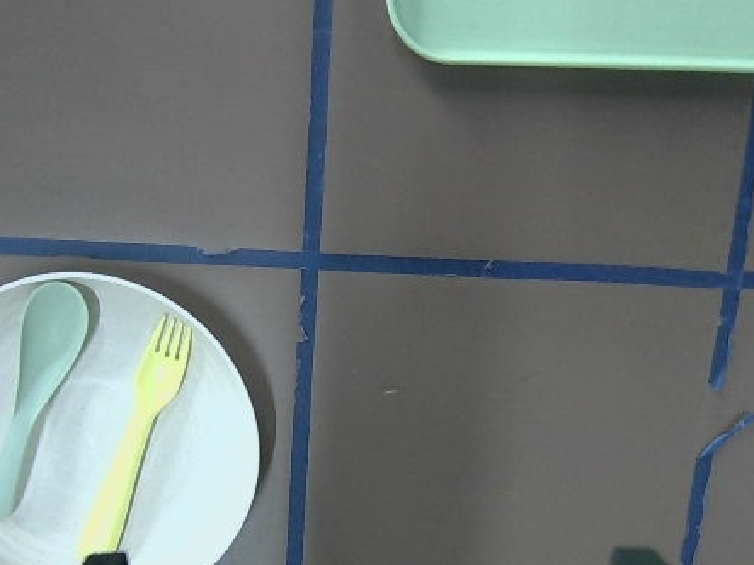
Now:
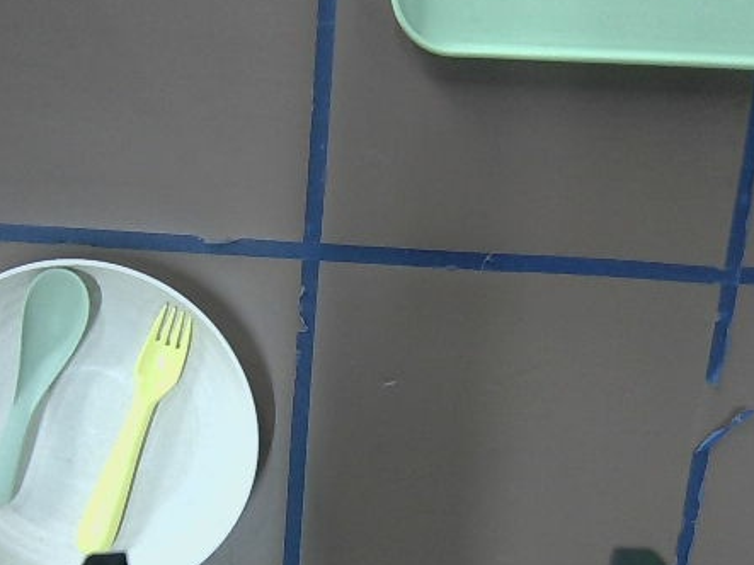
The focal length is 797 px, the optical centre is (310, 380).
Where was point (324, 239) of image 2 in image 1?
[323, 248]
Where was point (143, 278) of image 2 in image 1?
[141, 290]
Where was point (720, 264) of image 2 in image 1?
[722, 269]
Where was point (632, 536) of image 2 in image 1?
[634, 540]
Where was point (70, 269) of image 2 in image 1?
[68, 282]
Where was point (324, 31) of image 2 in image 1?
[320, 40]
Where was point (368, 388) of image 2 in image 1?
[369, 397]
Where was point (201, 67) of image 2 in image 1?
[197, 77]
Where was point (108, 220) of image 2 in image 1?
[105, 232]
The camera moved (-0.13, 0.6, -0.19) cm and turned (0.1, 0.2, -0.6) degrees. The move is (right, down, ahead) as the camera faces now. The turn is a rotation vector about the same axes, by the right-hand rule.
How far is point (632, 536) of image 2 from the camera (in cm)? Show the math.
Match in image 1: (634, 540)
Lens distortion: small
Without the rotation = (634, 540) rotated by (-0.1, -0.2, 0.6) degrees = (629, 545)
Shift in y = 545 - 536 = 9 px, too small to triangulate
Estimated depth ≈ 48.4 cm
